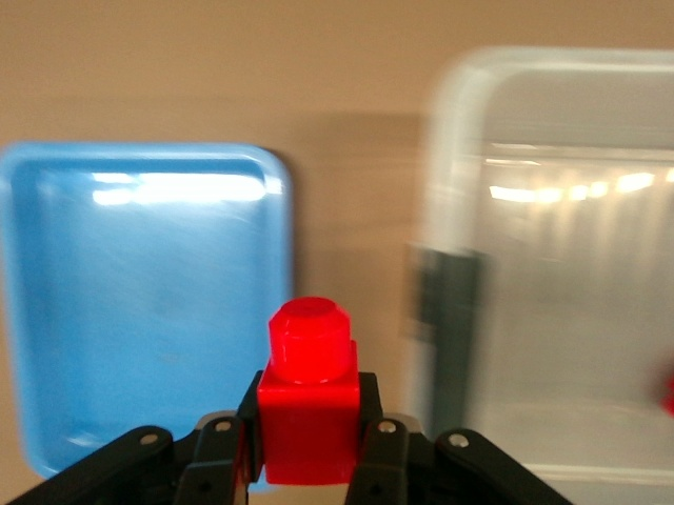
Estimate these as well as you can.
In this photo, of the blue tray and the red block at pixel x=310, y=386, the one closer to the camera is the red block.
Measured across, the red block at pixel x=310, y=386 comes to 3 cm.
Measured end to end, the red block at pixel x=310, y=386 is approximately 6 cm.
